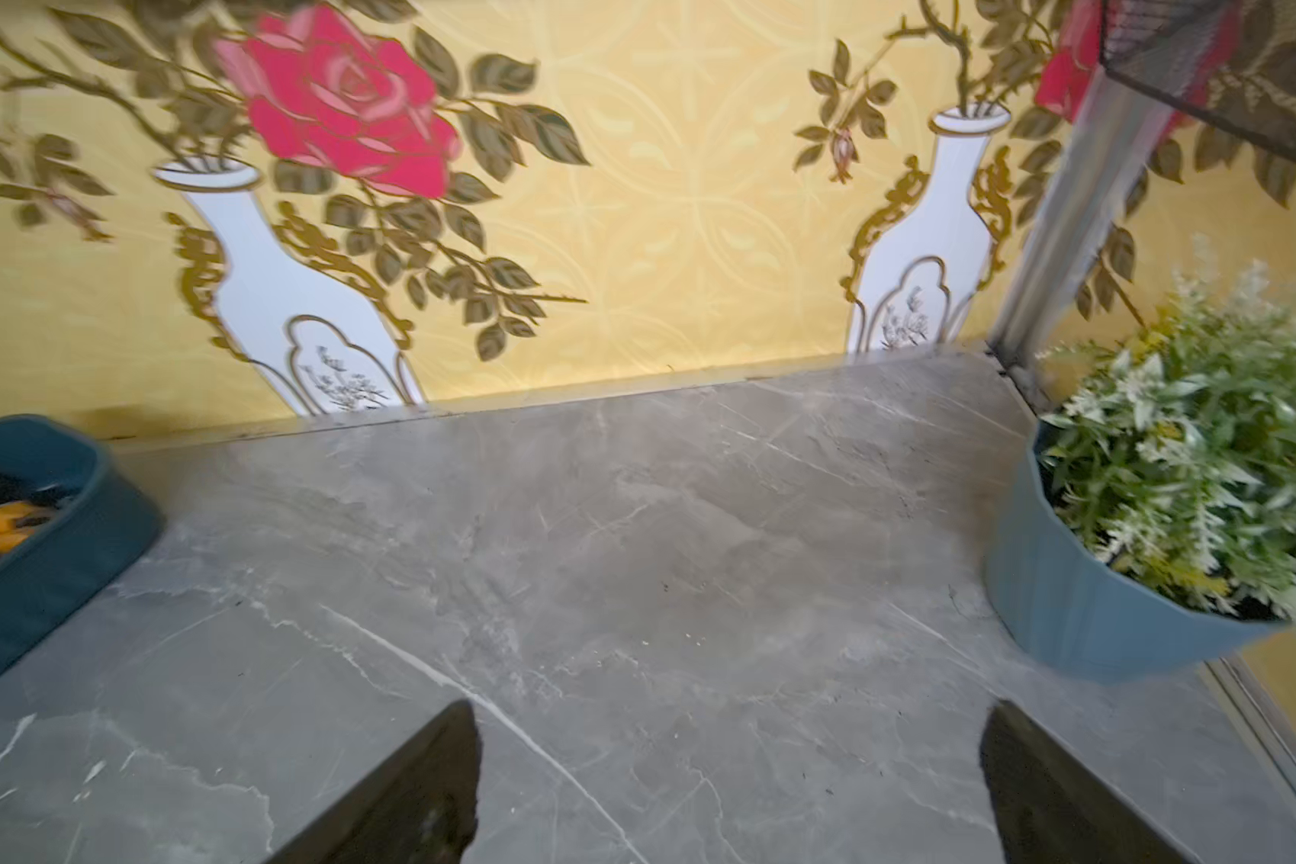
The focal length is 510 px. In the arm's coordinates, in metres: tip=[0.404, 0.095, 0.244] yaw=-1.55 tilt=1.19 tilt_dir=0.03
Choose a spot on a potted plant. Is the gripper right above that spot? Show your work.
Potted plant: pixel (1162, 529)
Going straight down, the gripper lands at: (738, 853)
Error right in the image ≈ 0.183 m
Error up in the image ≈ 0.093 m
Image right, in the arm's axes = (cos(yaw), sin(yaw)) = (cos(-1.55), sin(-1.55)) = (0.021, -1.000)
Image up, in the arm's axes = (-sin(yaw), cos(yaw)) = (1.000, 0.021)
Move = error right × image right + error up × image up = 0.183 × (0.021, -1.000) + 0.093 × (1.000, 0.021) = (0.097, -0.181) m
Goal = tip + move = (0.404, 0.095) + (0.097, -0.181) = (0.501, -0.086) m
Distance to move = √(0.097² + (-0.181)²) = 0.205 m
Lined up (within 0.02 m)? 0.205 ≥ 0.02, so no
